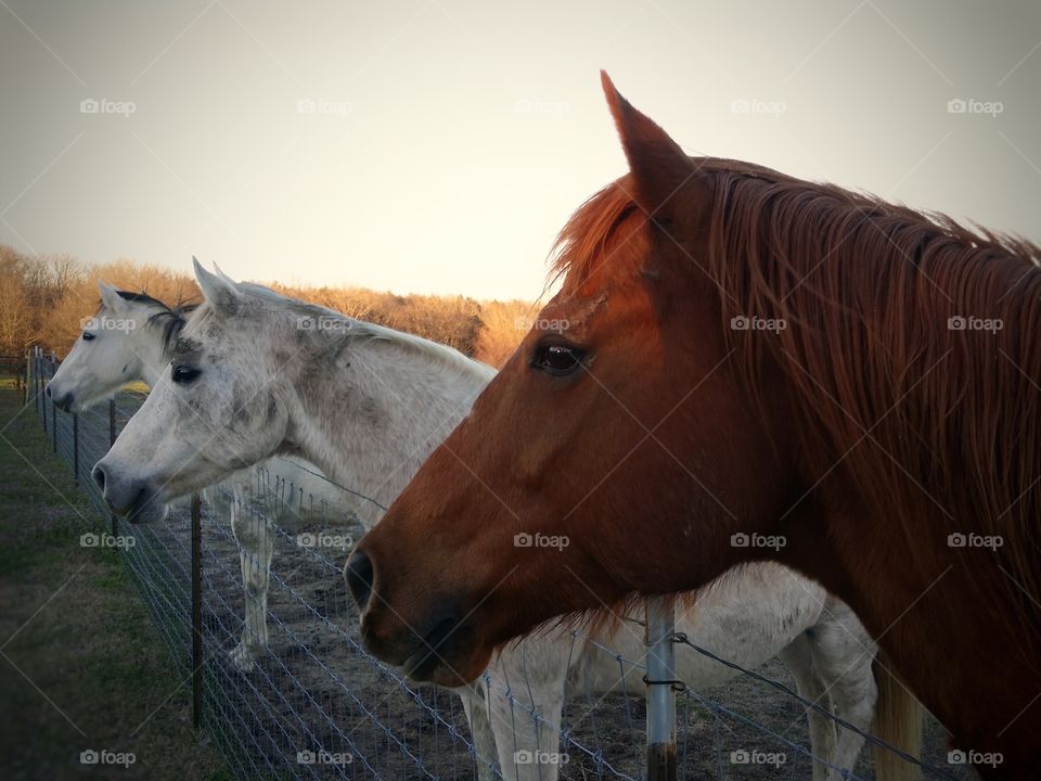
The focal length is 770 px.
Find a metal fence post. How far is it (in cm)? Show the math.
Location: (196, 611)
Edge pixels: (196, 494), (196, 726)
Apparent size = 726 − 494 = 232 px
Actual size ≈ 122.0 cm
Distance = focal length × actual size ÷ apparent size = 770 × 122.0 ÷ 232 = 404.9 cm
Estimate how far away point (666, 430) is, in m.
1.637
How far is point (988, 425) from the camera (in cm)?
150.7
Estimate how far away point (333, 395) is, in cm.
318.1
